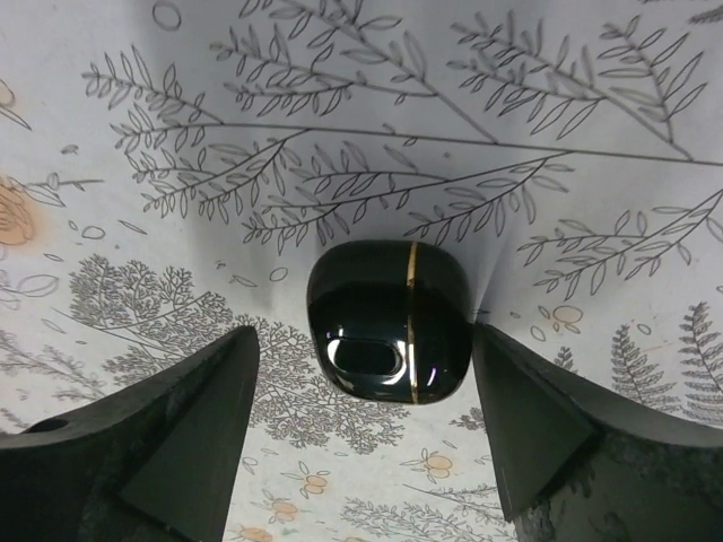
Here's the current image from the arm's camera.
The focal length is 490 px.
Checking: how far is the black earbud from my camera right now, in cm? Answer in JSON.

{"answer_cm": 12.5}

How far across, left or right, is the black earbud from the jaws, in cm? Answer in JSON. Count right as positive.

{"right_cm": 0.6}

